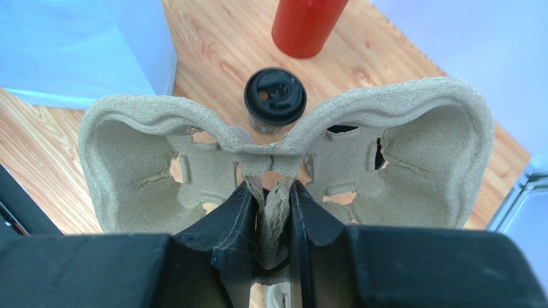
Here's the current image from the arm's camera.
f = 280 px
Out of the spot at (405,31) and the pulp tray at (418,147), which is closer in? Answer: the pulp tray at (418,147)
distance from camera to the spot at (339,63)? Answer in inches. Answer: 21.1 inches
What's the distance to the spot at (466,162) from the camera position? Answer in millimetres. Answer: 124 millimetres
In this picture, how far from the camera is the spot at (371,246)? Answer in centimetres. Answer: 3.3 centimetres
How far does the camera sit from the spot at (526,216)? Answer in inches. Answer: 21.3 inches
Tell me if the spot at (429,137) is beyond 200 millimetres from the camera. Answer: nope
